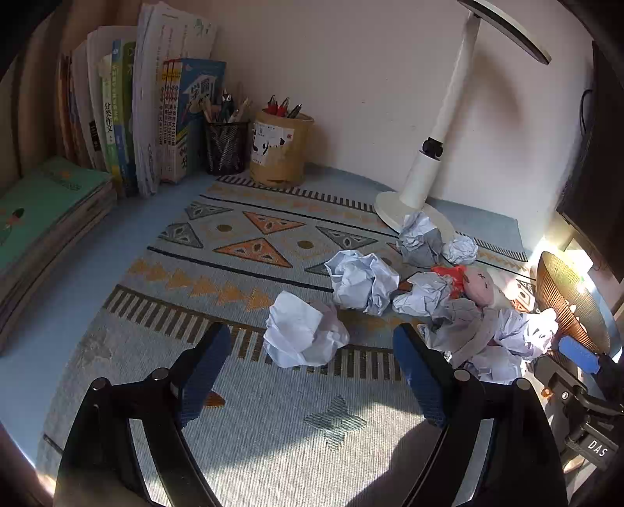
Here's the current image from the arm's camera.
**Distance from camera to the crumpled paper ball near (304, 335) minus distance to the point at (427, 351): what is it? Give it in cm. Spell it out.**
six centimetres

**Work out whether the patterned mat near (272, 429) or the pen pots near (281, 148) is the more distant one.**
the pen pots

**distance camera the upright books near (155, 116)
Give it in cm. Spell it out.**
twenty-four centimetres

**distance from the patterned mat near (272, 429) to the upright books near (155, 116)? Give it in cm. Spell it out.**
thirty-nine centimetres

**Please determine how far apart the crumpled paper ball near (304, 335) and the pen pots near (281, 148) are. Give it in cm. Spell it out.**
twenty-nine centimetres

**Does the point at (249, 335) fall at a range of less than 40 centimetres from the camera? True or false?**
true

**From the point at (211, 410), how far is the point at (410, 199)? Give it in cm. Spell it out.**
forty-one centimetres

